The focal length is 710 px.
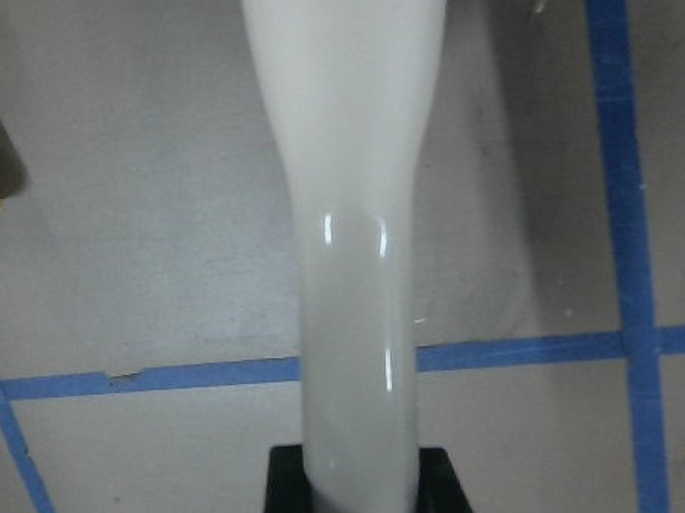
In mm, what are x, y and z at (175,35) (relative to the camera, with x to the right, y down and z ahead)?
(-51, -67, 210)

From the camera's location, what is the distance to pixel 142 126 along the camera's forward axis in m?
0.22

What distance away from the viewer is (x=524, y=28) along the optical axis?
19.2 centimetres

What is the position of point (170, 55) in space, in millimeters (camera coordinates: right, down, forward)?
(-53, -62, 213)

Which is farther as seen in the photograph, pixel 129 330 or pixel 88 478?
pixel 88 478

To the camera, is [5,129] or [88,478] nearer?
[5,129]

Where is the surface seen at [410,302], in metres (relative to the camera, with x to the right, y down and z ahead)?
(0.013, 0.009, 0.131)

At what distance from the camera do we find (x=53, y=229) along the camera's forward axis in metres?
0.25

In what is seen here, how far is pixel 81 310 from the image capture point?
25.8 centimetres

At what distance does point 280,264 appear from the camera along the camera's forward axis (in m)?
0.23

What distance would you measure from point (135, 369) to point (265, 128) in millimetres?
110

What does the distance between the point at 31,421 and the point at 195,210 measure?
127 mm

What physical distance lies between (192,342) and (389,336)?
14.3 cm

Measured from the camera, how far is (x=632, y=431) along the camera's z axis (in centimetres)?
23.5

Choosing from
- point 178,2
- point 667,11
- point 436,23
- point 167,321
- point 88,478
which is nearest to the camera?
point 436,23

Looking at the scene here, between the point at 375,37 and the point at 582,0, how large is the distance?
9.6 cm

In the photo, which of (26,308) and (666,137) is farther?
(26,308)

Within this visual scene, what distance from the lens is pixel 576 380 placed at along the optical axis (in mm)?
232

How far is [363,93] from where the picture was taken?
0.390 feet

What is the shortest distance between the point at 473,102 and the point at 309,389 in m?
0.11

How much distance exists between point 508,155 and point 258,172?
7.6 centimetres

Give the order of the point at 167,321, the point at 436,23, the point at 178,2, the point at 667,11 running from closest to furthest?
the point at 436,23 < the point at 667,11 < the point at 178,2 < the point at 167,321

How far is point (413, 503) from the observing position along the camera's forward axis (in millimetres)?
135
